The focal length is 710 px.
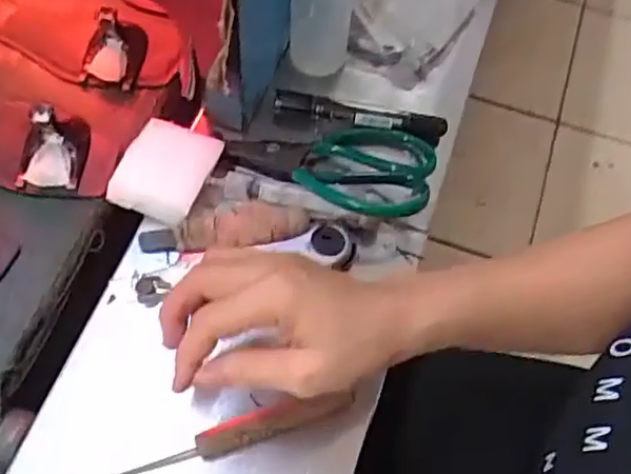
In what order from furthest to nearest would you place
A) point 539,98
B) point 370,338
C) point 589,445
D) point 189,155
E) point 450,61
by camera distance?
point 539,98, point 450,61, point 189,155, point 370,338, point 589,445

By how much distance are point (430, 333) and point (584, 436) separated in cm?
10.6

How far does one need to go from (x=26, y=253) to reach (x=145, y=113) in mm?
142

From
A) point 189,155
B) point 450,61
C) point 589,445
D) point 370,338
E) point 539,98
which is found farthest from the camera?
point 539,98

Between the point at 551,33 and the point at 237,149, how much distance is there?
1217mm

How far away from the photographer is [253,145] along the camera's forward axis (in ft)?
1.730

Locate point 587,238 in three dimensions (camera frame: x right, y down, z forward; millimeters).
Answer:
(170, 1, 446)

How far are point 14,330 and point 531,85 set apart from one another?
125.5 cm

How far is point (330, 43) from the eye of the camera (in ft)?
1.844

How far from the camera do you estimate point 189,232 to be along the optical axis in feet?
1.587

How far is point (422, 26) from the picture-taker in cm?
58.3

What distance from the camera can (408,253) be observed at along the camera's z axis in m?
0.517

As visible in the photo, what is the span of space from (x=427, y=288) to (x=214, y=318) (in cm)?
11.9

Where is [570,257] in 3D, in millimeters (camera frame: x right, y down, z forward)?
(156, 13, 437)

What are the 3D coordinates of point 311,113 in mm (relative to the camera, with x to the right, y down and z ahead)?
(-3, -95, 546)

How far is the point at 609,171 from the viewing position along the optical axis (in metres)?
1.518

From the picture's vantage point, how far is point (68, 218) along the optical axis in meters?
0.524

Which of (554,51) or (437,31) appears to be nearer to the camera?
(437,31)

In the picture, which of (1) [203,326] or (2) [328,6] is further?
(2) [328,6]

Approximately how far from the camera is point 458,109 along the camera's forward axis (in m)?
0.579

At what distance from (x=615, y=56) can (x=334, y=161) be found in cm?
126.9

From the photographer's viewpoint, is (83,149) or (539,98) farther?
(539,98)

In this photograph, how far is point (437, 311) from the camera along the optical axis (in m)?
0.392
